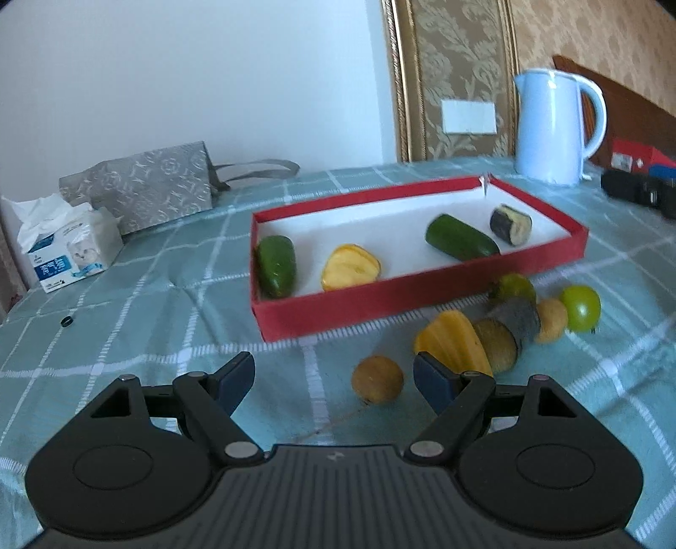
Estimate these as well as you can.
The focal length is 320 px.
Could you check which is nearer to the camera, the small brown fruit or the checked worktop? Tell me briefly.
Looks like the small brown fruit.
